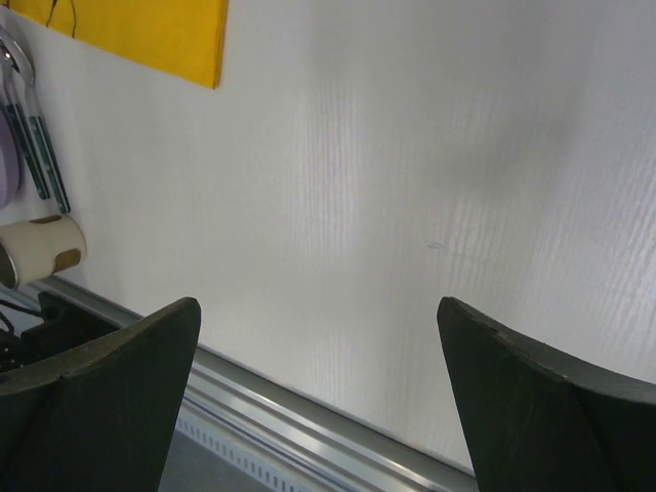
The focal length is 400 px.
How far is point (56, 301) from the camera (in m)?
0.577
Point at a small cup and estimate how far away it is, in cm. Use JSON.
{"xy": [39, 248], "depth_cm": 45.5}
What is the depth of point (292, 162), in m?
0.296
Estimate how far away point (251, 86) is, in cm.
29.3
